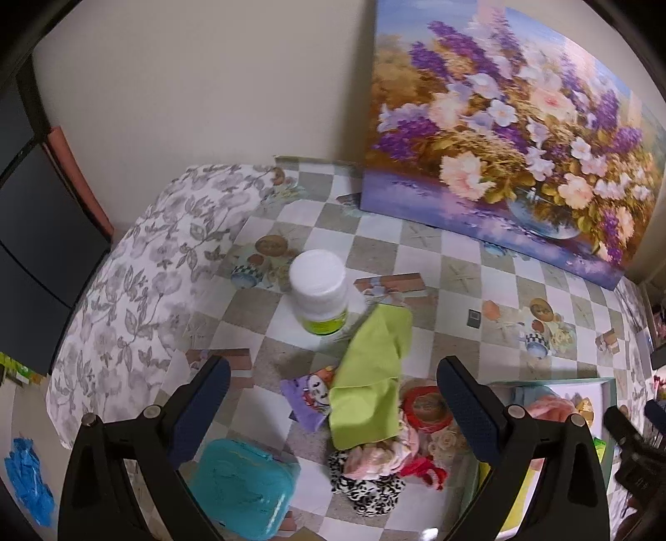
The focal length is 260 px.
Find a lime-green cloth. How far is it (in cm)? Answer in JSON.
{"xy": [370, 374], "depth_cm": 24.5}
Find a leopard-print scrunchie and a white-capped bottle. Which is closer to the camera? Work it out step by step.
Leopard-print scrunchie: pixel (366, 490), depth ≈ 17.9 cm
White-capped bottle: pixel (318, 291), depth ≈ 21.5 cm
Compare the depths: 17.9 < 21.5
Closer to the camera: leopard-print scrunchie
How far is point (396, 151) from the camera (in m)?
0.32
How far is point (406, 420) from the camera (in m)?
0.23
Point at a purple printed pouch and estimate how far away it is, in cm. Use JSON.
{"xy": [306, 395], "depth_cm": 22.9}
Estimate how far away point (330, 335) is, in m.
0.30
